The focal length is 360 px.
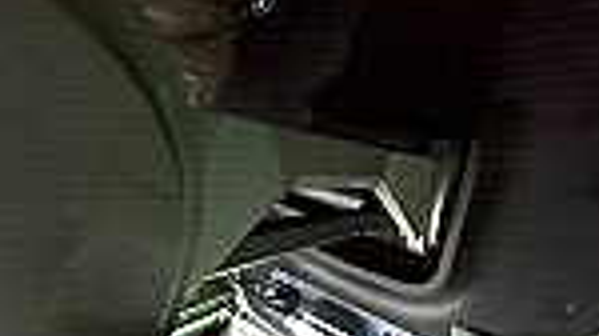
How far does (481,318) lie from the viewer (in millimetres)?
353

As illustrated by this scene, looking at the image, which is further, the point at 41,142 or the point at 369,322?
the point at 369,322

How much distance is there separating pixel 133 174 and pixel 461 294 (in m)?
0.361

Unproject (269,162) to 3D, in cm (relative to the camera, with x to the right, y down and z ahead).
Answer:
(-1.3, -0.3, 15.8)

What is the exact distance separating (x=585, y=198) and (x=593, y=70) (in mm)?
120

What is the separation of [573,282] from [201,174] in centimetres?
35.8

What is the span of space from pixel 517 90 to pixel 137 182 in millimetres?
388

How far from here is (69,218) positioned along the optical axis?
3.05 inches

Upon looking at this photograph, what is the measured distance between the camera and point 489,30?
391 mm

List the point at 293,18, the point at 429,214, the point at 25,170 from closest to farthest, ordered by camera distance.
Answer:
the point at 25,170 < the point at 429,214 < the point at 293,18

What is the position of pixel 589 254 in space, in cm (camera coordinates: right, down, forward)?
(25.6, 7.6, 32.2)

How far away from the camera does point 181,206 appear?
108 mm

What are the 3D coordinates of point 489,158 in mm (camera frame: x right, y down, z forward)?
(192, -10, 368)

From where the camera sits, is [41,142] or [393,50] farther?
[393,50]

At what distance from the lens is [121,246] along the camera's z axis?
8.9cm

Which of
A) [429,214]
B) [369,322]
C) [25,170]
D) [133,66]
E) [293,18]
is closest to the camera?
[25,170]

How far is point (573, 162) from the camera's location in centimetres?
33.6

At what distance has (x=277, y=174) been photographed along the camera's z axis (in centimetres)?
16.3

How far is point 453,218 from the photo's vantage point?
349 millimetres

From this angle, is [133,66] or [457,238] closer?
[133,66]

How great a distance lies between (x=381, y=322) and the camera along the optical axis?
1.309 feet

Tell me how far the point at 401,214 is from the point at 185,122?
22.2 centimetres
